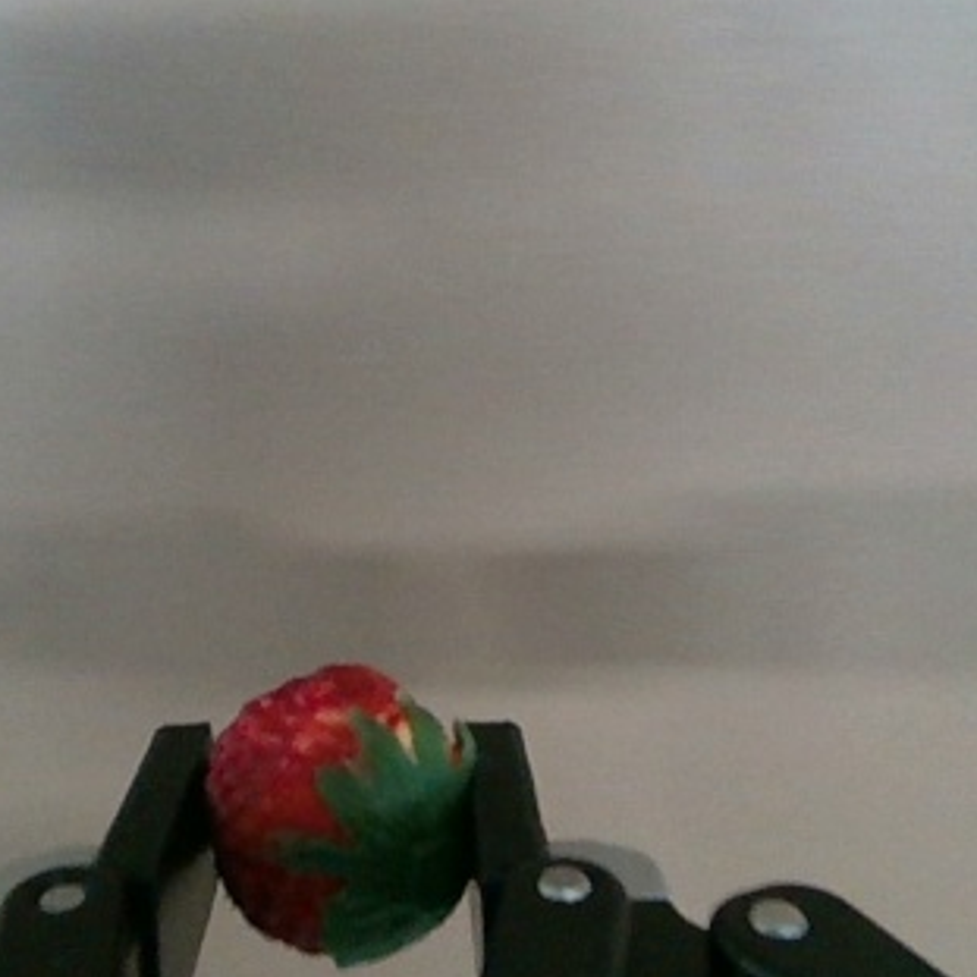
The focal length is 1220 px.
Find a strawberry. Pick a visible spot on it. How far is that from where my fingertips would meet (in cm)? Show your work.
Where the fingertips would meet: at (339, 786), depth ≈ 16.4 cm
Strawberry: at (337, 780), depth ≈ 13.5 cm
Forward = object depth - fingertip depth = 13.5 - 16.4 = -2.9 cm
Right of the fingertips ≈ 0.2 cm
Down from the fingertips ≈ -1.1 cm
Distance = sqrt(forward^2 + right^2 + down^2) = sqrt((-2.9)^2 + 0.2^2 + (-1.1)^2) = 3.1 cm
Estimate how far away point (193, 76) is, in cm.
19.0
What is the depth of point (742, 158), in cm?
18.4
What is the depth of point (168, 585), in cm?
21.9
